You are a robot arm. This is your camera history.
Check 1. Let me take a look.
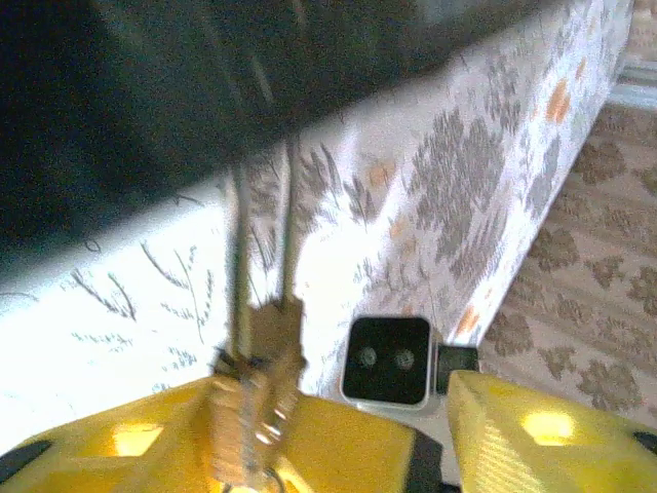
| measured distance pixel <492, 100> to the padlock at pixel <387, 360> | 7.4 inches |
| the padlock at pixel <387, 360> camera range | 7.3 inches |
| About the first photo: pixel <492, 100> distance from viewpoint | 10.4 inches |
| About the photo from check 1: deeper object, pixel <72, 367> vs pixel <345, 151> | pixel <345, 151> |
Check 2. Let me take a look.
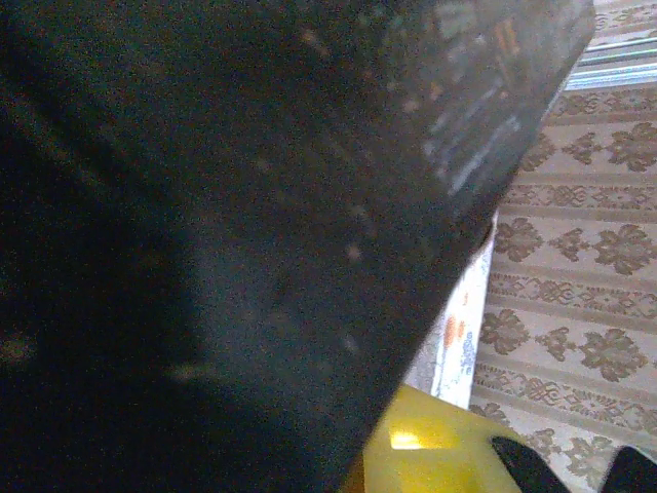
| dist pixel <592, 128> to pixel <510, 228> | 7.1 inches |
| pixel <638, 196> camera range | 20.9 inches |
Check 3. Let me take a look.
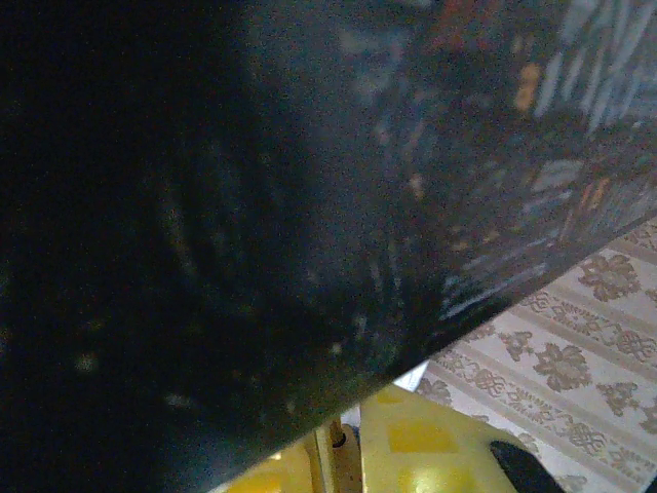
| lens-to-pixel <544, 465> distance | 21.5 inches |
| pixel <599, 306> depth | 21.5 inches |
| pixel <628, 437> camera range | 20.1 inches |
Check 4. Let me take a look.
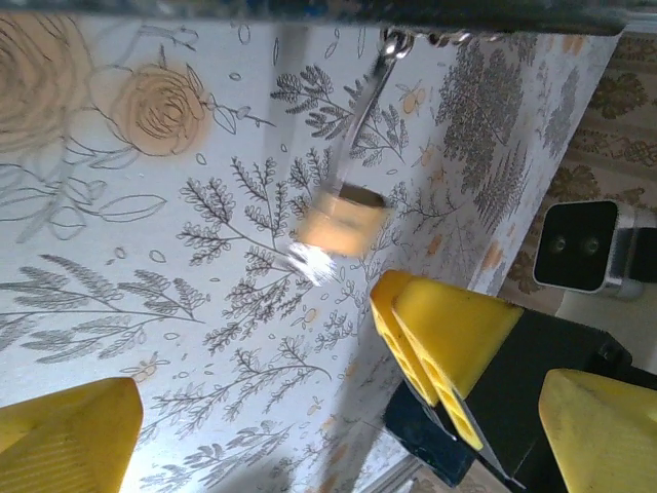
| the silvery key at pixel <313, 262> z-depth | 8.2 inches |
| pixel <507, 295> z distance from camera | 24.8 inches |
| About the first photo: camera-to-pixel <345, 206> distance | 7.4 inches |
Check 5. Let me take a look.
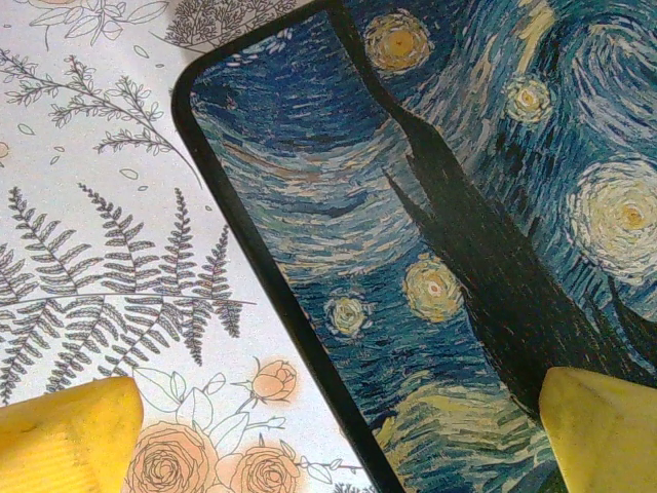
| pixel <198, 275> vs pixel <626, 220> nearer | pixel <626, 220> |
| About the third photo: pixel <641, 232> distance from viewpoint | 21.2 inches |
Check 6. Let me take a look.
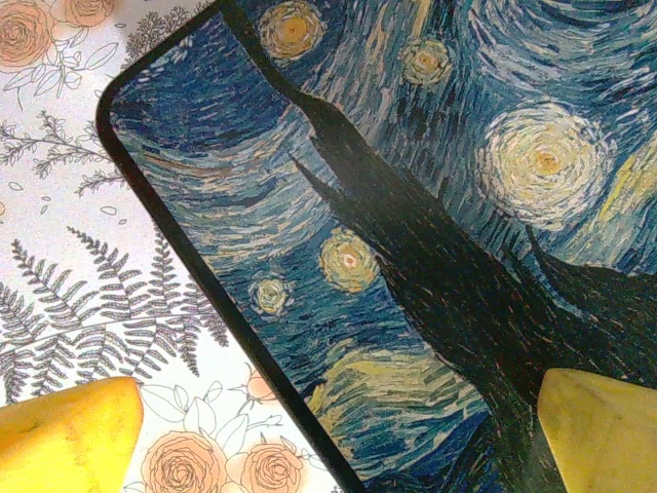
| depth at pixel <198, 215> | 4.1 inches |
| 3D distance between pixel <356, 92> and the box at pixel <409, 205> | 1.3 inches |
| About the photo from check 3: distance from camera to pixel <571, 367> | 21.7 inches |
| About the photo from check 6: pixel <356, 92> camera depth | 4.0 inches |
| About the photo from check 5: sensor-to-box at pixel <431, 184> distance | 3.9 inches |
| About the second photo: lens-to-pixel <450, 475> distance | 2.3 inches |
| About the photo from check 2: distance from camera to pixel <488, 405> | 23.3 inches |
